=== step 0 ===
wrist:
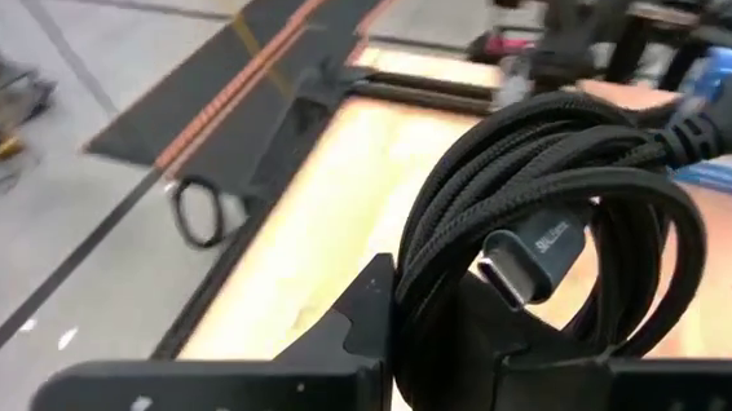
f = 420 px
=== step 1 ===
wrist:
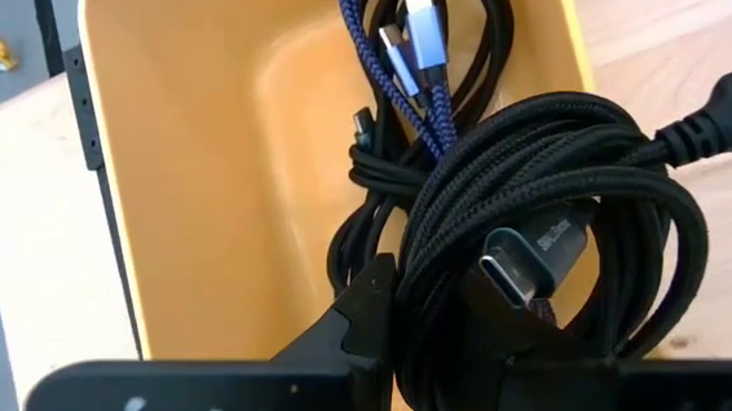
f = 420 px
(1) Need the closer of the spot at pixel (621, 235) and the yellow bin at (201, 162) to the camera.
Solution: The spot at pixel (621, 235)
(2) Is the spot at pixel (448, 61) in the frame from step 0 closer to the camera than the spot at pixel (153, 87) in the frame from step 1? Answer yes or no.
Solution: No
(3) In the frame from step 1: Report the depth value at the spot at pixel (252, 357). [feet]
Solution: 0.5 feet
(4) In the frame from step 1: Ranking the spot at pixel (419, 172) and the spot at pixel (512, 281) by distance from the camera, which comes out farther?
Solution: The spot at pixel (419, 172)
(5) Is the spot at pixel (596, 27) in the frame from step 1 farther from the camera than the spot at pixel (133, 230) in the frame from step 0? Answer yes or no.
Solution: No
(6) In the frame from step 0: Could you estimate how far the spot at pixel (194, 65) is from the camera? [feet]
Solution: 8.4 feet
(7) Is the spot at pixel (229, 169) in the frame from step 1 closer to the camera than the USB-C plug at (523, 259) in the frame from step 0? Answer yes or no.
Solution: No
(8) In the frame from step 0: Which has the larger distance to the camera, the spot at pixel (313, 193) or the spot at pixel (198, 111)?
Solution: The spot at pixel (198, 111)
